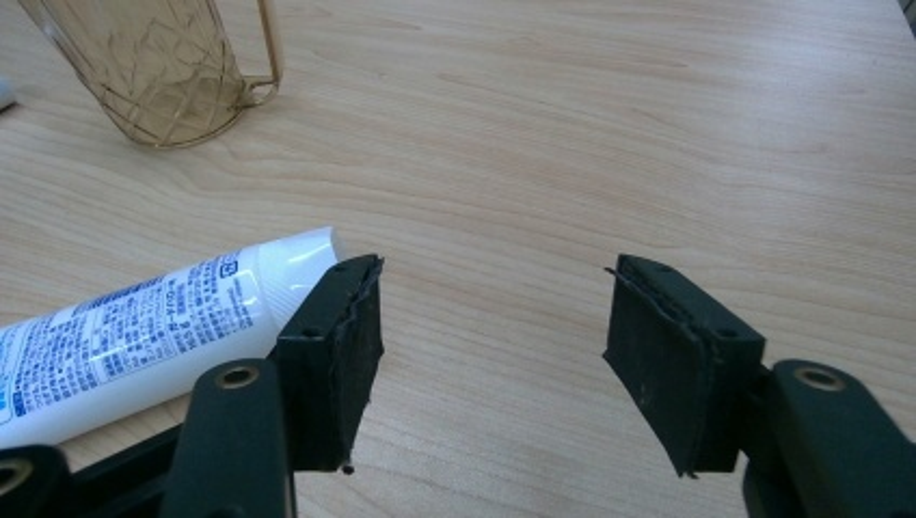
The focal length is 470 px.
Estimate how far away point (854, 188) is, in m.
0.218
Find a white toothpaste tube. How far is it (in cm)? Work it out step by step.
Pixel: (106, 357)
Edges: (146, 280), (183, 391)
Span in pixels = √((183 − 146)² + (391 − 280)²) = 117 px
True span ≈ 3.8 cm
Depth = focal length × true span ÷ span in pixels = 470 × 3.8 ÷ 117 = 15.3 cm
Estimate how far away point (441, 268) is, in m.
0.196
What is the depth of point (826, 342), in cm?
17.1
